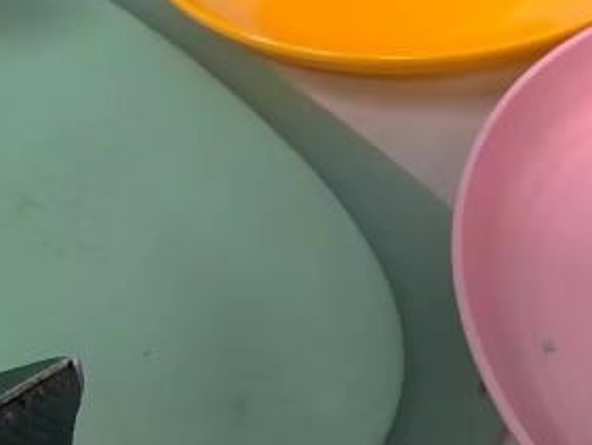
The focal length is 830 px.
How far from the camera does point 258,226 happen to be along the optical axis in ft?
0.77

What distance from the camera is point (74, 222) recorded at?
245 mm

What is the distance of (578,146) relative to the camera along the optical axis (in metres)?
0.23

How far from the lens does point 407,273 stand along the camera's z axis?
221 millimetres

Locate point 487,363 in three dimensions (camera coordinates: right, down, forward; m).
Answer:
(0.041, 0.030, 0.175)

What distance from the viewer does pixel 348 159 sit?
25.0 centimetres

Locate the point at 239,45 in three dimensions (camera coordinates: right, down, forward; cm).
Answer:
(-1.9, -5.8, 28.5)

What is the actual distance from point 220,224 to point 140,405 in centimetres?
6.0

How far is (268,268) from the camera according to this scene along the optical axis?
8.87 inches

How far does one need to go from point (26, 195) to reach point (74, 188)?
0.01 m

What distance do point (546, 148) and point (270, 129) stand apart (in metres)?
0.08

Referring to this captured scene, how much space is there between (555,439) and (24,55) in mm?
221

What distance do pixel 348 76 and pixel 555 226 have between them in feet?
0.28

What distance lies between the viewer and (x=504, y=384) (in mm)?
175

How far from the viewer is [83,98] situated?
0.28m

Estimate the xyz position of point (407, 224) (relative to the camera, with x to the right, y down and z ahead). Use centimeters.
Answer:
(3.1, 0.1, 23.3)

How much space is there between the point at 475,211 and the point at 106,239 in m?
0.10

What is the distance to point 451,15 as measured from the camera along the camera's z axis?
0.28m
